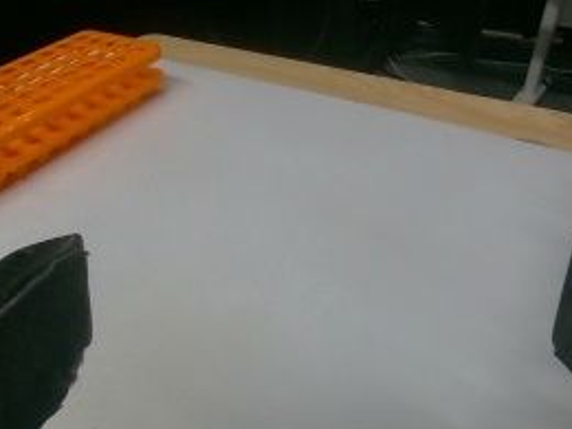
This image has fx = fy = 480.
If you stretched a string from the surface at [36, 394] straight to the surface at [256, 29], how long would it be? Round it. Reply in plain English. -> The 3D distance between the surface at [36, 394] and the surface at [256, 29] comes to 169 cm.
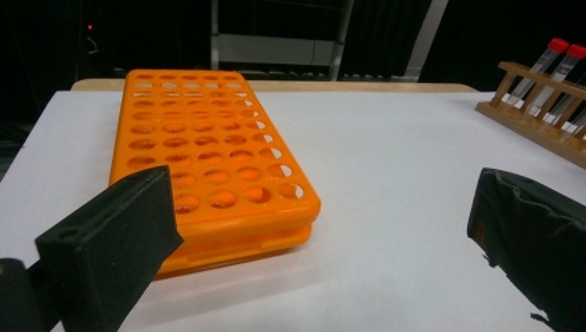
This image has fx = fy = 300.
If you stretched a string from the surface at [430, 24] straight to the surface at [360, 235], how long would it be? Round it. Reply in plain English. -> The 3D distance between the surface at [430, 24] and the surface at [360, 235] comes to 281 cm.
